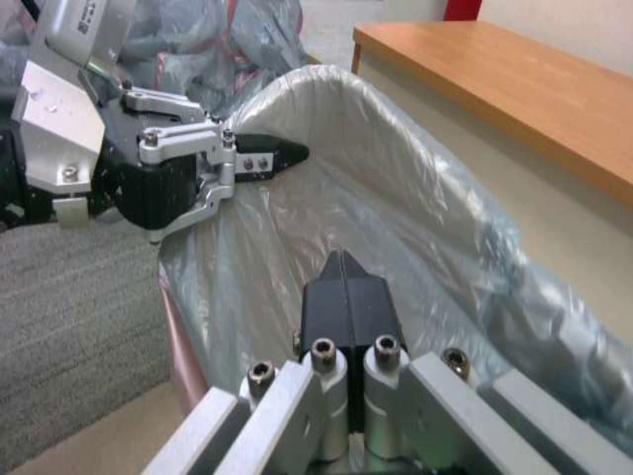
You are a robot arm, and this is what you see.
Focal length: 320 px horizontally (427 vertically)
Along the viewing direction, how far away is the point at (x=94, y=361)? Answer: Its depth is about 53.4 cm.
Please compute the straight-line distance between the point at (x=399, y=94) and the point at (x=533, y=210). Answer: They're about 18.1 cm apart.
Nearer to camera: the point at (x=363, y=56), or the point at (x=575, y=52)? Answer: The point at (x=363, y=56) is in front.
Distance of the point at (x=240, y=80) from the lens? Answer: Depth: 90.8 cm.
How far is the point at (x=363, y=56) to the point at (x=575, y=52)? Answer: Somewhere around 37.0 cm.
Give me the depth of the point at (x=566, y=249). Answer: About 29.3 cm.
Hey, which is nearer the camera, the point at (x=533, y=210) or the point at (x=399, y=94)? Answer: That would be the point at (x=533, y=210).
